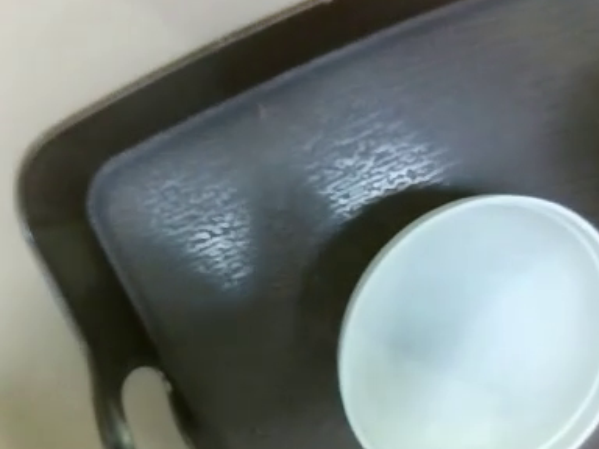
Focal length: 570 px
How far off is point (177, 141) from whoever took this picture (cm)? Answer in JSON. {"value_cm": 21.8}
How far is point (177, 211) located from the white bowl seen at (484, 345) (cm)? Answer in JSON. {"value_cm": 13.8}
What is the distance between the camera and point (275, 45) (cm)? Answer in JSON. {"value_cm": 21.6}
Between point (177, 141) and point (323, 169), how far is it (cm)? Answer in JSON. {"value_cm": 5.9}
Work out how far the white bowl seen at (484, 345) is from the camera's viewpoint. Use cm. Answer in JSON. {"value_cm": 22.6}
Give me the range from the camera to point (552, 2). Use cm. Answer in JSON. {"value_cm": 23.3}
